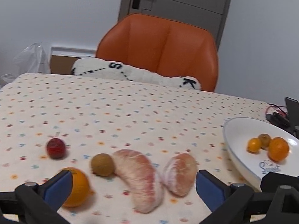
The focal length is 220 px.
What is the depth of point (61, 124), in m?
0.32
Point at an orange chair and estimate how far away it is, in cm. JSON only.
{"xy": [158, 48], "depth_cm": 84.4}
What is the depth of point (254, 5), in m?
1.24
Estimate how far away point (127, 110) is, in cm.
39.7
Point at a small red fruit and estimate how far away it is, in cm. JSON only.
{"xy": [56, 147], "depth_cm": 24.7}
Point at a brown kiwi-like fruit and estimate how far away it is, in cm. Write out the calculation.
Pixel: (102, 164)
Edges: (90, 165), (114, 165)
Apparent size = 114 − 90 = 24 px
Actual size ≈ 2.7 cm
Distance = focal length × actual size / apparent size = 220 × 2.7 / 24 = 24.8 cm
